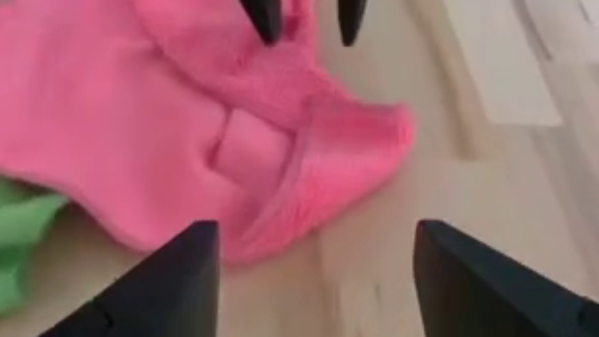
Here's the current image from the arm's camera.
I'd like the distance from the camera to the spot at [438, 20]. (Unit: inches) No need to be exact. Approx. 15 inches
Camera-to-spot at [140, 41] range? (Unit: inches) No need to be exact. Approx. 13 inches
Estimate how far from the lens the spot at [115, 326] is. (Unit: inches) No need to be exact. Approx. 3 inches
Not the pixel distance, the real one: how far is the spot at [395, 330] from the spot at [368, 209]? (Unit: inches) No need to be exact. Approx. 2 inches
